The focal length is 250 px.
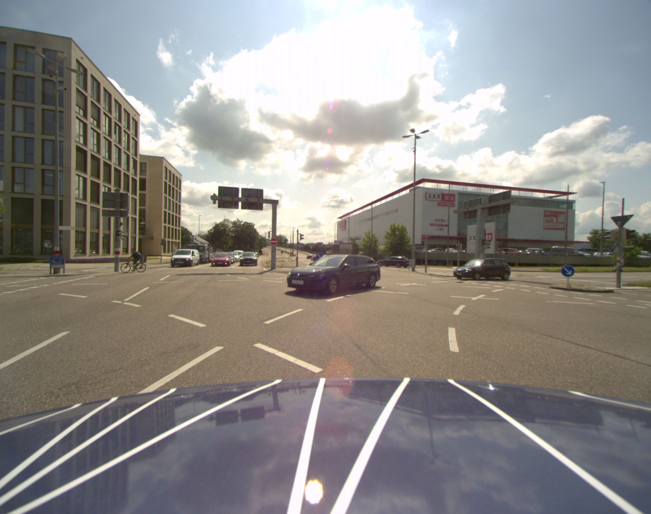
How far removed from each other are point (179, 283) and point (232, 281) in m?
2.45

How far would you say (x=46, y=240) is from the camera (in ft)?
96.5

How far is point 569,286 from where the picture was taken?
43.0 ft

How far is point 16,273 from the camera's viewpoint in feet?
58.2

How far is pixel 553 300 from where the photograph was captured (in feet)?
31.3

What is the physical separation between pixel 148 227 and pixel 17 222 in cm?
2878

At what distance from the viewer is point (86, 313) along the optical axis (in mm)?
6543

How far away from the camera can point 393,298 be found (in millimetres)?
9262

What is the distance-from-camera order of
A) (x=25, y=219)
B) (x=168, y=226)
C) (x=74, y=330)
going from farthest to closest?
(x=168, y=226), (x=25, y=219), (x=74, y=330)

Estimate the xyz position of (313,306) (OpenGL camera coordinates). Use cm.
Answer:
(-38, -152, -766)

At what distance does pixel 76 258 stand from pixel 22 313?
33.0m

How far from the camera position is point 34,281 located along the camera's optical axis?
12918 mm

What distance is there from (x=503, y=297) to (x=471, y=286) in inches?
148

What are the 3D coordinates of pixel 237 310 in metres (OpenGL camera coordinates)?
(-2.50, -1.51, -7.07)

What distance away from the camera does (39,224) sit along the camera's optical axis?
2875cm

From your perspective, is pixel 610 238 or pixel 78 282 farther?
pixel 610 238

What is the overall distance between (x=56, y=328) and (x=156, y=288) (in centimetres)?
574

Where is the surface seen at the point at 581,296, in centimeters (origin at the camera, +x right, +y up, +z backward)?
(1094, -170, -1081)

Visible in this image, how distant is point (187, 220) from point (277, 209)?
180ft

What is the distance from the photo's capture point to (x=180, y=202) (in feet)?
228

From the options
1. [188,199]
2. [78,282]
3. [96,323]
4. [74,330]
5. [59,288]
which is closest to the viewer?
[74,330]

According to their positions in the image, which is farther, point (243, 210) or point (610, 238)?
point (243, 210)

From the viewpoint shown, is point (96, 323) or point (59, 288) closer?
point (96, 323)
